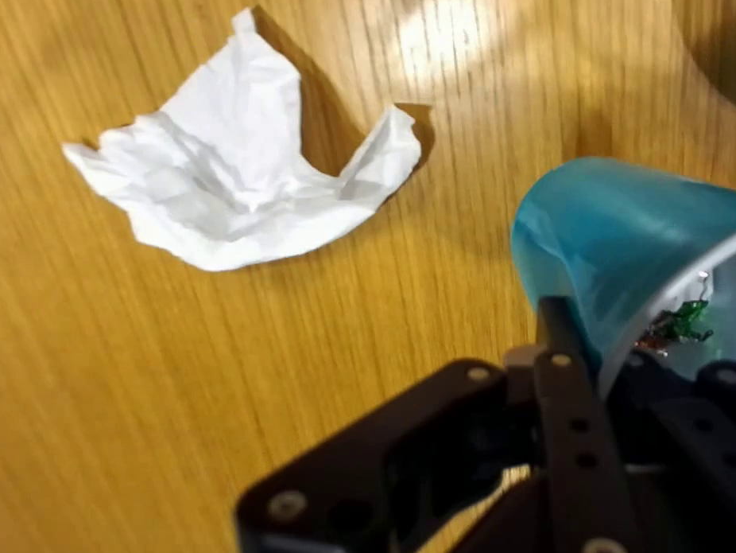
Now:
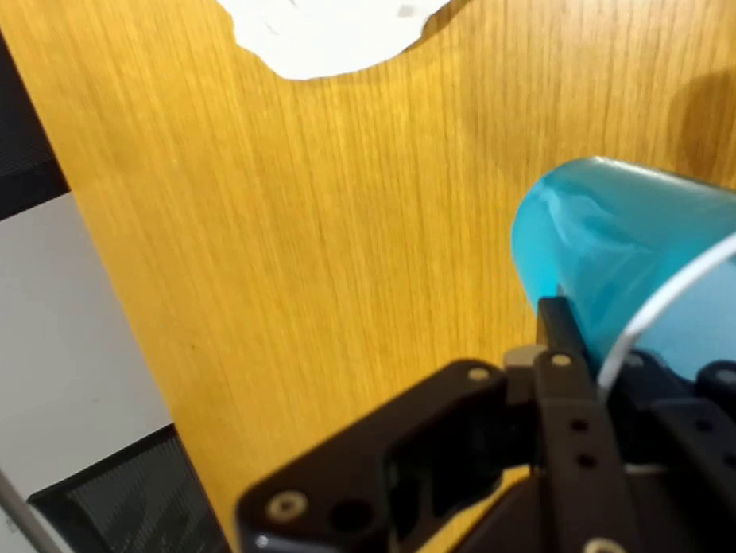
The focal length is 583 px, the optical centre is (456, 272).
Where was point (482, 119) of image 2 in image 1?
[441, 279]
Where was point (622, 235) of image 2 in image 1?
moved
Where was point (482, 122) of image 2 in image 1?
[442, 281]
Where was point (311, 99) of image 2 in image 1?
[237, 285]
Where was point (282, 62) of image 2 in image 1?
[209, 258]
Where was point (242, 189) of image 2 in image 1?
[147, 394]
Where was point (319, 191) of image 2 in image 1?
[252, 378]
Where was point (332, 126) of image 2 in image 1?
[265, 309]
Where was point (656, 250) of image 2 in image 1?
moved
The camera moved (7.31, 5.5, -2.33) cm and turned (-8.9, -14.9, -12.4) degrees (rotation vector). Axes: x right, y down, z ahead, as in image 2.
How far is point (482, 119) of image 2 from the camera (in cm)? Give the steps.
Match in image 1: (441, 279)
Lens distortion: small
Corrected for the turn = (441, 279) rotated by (8.9, 14.9, 12.4) degrees = (604, 200)
Disparity in x = 604 - 482 = 122 px
Pixels from centre = 604 - 456 = 148 px
Depth = (focal length · move right - pixels from centre · move ahead) / disparity = (583 · 7.31 - 148 · (-2.33)) / 122 = (4261.73 - (-344.84)) / 122 = 4606.57 / 122 = 37.8 cm
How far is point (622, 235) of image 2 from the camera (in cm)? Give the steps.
Match in image 1: it moved, so can't triangulate
Depth ≈ 14.6 cm
